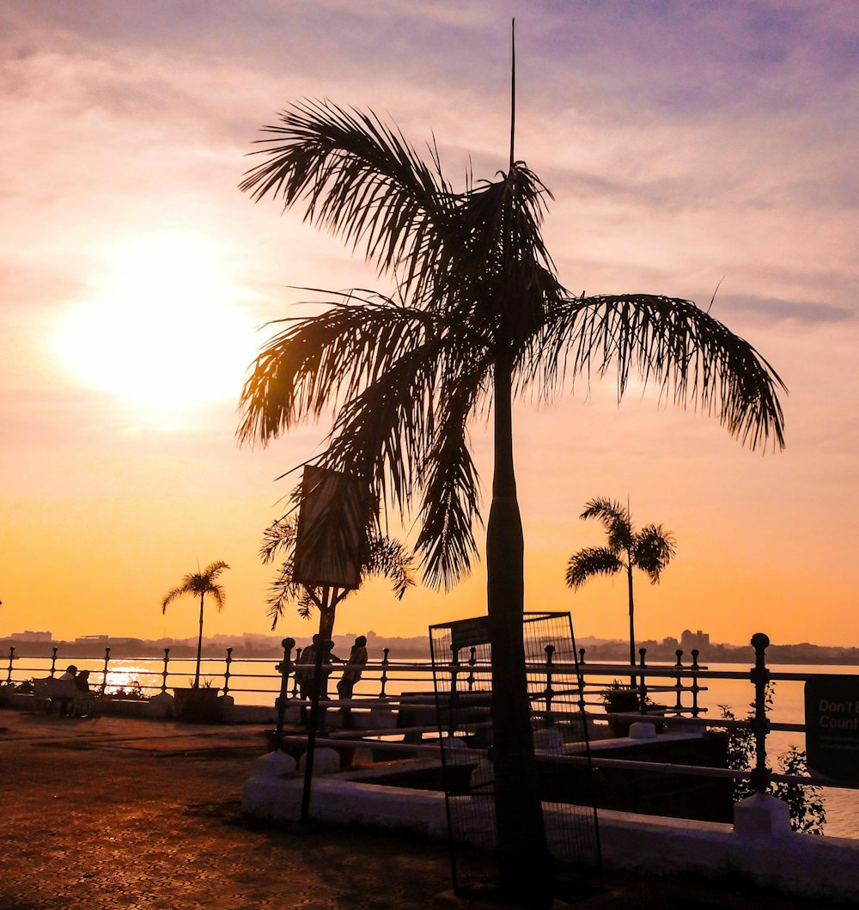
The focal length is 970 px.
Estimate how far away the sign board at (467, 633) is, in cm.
727.0
